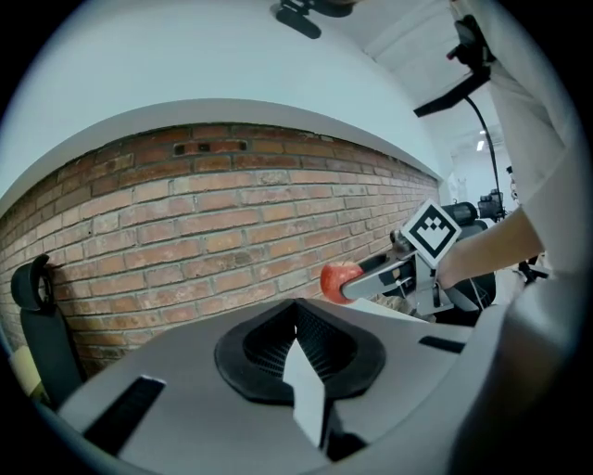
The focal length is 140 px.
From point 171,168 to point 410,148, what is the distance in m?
1.294

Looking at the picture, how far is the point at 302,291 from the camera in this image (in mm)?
476

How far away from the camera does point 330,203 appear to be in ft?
1.759

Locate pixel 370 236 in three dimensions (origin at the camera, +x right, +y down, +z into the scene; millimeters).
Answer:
(372, 4, 652)

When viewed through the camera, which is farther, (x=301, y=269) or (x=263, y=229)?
(x=301, y=269)

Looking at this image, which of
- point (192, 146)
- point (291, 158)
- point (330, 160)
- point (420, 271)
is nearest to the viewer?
point (420, 271)

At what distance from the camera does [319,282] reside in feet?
1.666

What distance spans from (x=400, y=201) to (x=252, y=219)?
1004 mm

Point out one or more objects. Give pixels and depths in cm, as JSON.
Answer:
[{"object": "apple", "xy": [336, 277], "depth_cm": 20.9}]

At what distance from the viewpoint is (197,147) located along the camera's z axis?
321 millimetres

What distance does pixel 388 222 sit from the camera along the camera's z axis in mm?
744

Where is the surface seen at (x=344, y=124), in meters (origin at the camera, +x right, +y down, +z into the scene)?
(0.176, -0.402, 0.416)

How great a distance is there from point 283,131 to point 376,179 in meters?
0.572

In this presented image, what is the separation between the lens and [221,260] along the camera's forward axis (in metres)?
0.362

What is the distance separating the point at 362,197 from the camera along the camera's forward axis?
63.2 centimetres

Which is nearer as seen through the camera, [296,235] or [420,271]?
[420,271]

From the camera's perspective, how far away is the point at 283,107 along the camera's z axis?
306 millimetres

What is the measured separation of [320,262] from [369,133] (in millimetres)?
575
